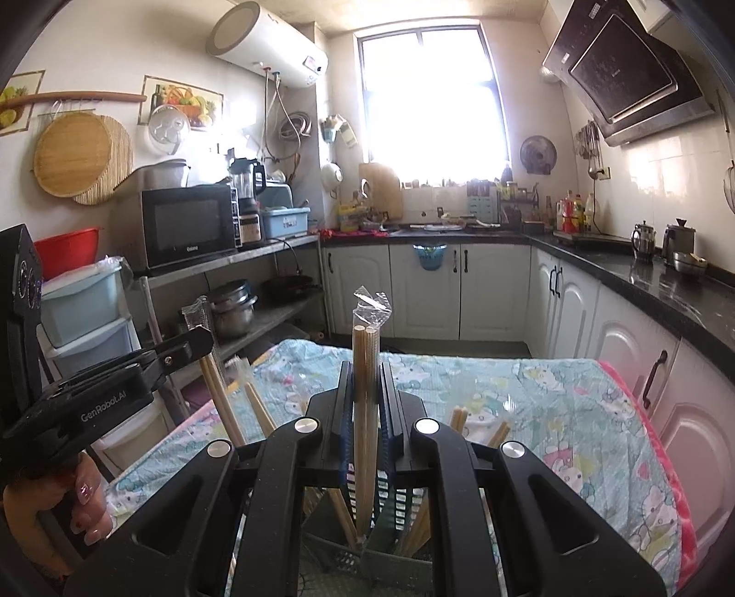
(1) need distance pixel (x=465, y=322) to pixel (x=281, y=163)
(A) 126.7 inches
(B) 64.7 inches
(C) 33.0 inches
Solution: (B) 64.7 inches
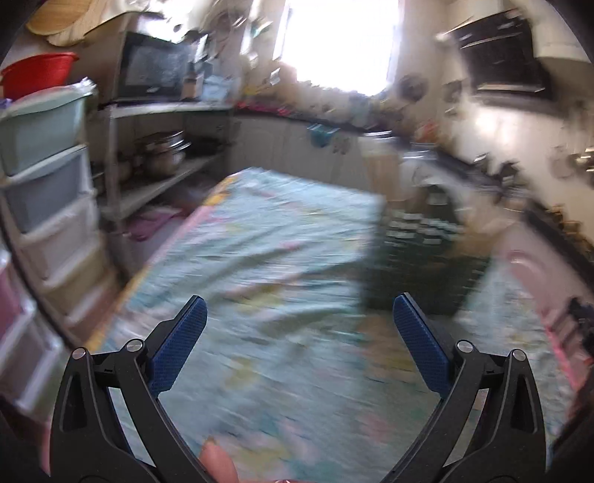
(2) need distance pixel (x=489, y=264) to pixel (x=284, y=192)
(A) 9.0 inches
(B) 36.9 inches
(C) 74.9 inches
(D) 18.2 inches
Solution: (D) 18.2 inches
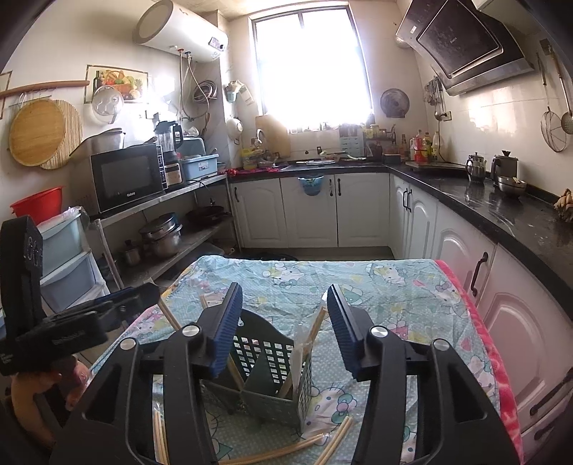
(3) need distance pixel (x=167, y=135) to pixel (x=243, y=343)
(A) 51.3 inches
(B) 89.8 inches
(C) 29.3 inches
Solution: (A) 51.3 inches
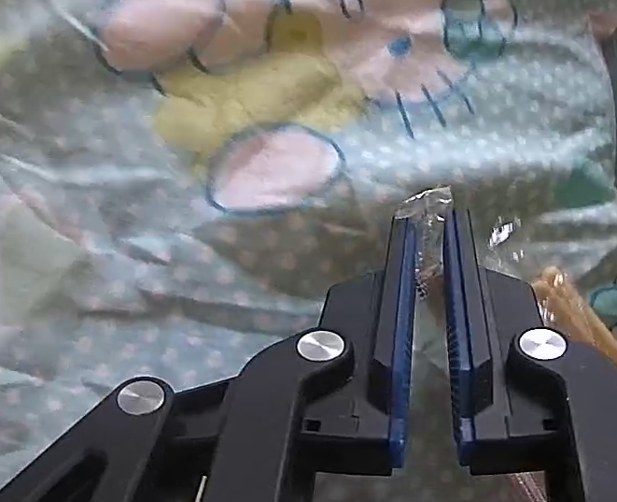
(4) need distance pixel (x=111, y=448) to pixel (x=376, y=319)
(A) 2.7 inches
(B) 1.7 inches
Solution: (B) 1.7 inches
